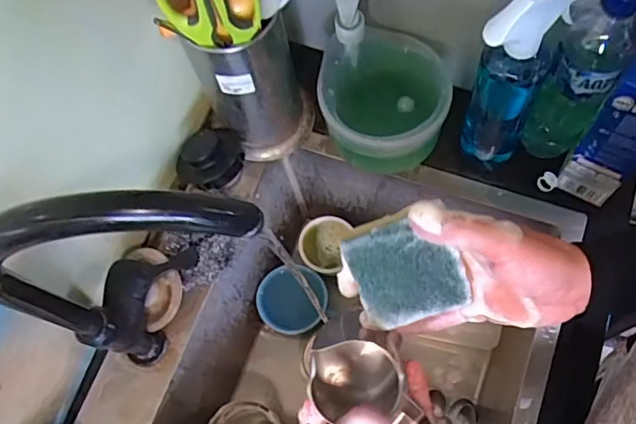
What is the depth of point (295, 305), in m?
0.71
